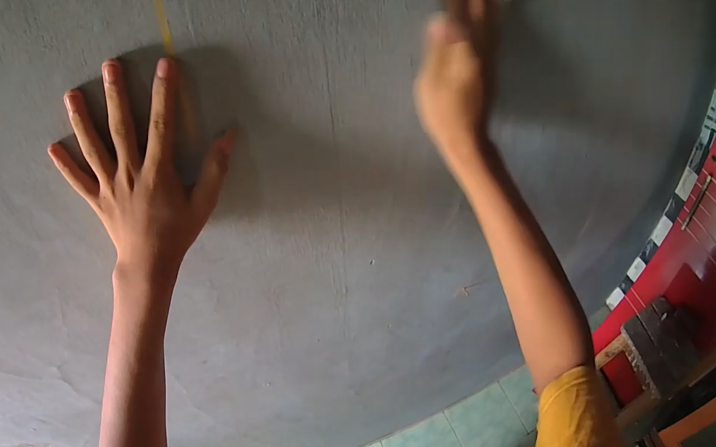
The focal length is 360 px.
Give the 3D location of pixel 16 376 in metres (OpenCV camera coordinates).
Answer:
(-0.473, 0.209, 0.297)

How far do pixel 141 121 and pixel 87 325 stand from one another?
271 mm

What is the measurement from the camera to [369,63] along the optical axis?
0.954 ft

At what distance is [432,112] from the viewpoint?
31.2cm

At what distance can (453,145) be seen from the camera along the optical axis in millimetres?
318

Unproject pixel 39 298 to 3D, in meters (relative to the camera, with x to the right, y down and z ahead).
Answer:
(-0.335, 0.074, 0.264)

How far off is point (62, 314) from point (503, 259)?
18.65 inches

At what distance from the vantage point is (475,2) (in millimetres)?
271

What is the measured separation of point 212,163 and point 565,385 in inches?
14.09

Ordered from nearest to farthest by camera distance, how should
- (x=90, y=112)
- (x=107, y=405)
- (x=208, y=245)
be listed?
(x=90, y=112)
(x=107, y=405)
(x=208, y=245)

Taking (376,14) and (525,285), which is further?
(525,285)

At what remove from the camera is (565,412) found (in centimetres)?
23.4

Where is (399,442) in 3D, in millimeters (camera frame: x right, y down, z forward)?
(198, 865, 1245)

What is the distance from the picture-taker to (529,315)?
311 millimetres

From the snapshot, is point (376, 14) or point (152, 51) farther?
point (376, 14)

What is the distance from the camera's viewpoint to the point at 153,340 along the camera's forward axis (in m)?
0.255

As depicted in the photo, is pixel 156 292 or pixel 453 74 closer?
pixel 156 292

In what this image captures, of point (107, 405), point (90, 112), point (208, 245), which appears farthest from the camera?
point (208, 245)

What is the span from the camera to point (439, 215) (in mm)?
466

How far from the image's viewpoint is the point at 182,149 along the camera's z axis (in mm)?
256

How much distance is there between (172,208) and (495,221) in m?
0.278

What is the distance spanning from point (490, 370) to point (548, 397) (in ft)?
3.605

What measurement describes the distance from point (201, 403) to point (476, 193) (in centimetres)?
56.1
